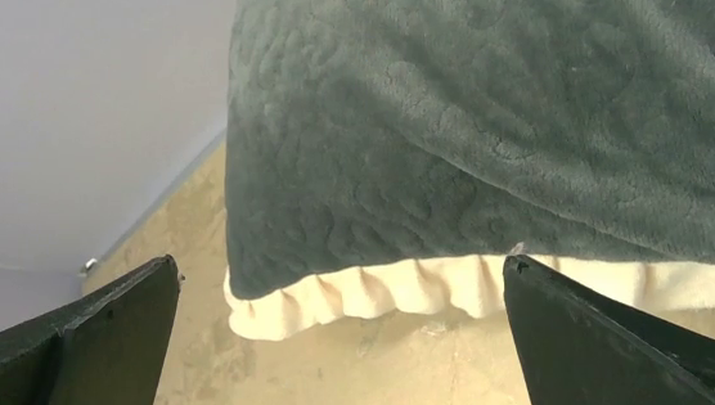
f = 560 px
- Please report the distance between the lens and the spot at pixel (143, 130). Tell me briefly.
- About 0.711 meters.
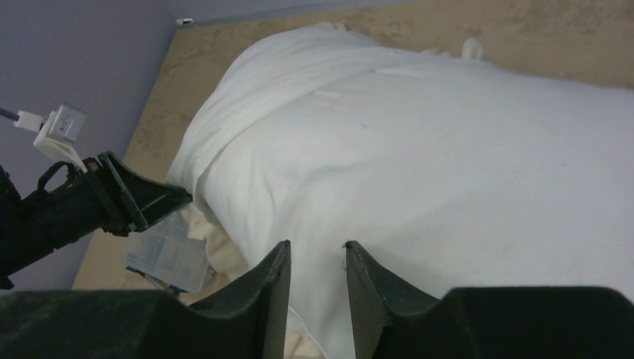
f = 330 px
- Please report the distance between the lens and the spot at pixel (66, 232). Tell me briefly.
- About 0.341 meters.
